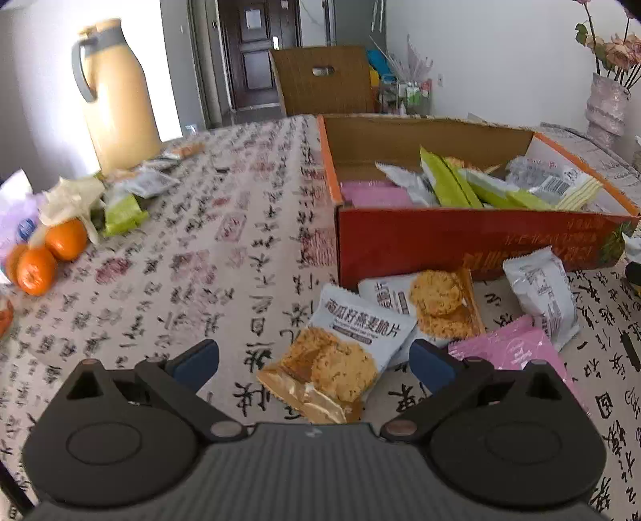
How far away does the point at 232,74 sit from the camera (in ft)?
12.105

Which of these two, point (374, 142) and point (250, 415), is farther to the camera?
point (374, 142)

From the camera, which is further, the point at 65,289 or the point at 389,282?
the point at 65,289

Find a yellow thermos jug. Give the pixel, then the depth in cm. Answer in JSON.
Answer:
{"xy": [116, 100], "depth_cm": 37.9}

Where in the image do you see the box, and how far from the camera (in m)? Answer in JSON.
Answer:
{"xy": [461, 245], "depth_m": 0.181}

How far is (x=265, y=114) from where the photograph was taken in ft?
11.420

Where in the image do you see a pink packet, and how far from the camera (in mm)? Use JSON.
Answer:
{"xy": [509, 353], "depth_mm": 138}

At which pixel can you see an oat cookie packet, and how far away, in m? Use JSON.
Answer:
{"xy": [341, 353], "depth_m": 0.160}

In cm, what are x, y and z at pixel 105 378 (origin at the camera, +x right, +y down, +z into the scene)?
(-6.2, 3.2, 6.8)

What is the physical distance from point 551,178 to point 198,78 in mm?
3584

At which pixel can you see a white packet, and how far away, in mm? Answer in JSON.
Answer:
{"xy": [541, 293], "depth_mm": 156}

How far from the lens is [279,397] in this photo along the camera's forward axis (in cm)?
15.3

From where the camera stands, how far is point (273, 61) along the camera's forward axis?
0.889 meters

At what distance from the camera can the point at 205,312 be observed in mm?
206

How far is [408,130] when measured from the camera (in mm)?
340

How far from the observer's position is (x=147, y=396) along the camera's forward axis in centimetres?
7.7

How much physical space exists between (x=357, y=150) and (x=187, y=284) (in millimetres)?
263

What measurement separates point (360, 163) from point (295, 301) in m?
0.238

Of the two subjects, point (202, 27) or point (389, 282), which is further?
point (202, 27)

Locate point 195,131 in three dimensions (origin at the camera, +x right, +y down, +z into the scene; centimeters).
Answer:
(-115.4, -131.9, 250.5)

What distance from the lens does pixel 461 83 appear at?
1.324 meters

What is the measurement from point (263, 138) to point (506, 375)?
52.3 cm
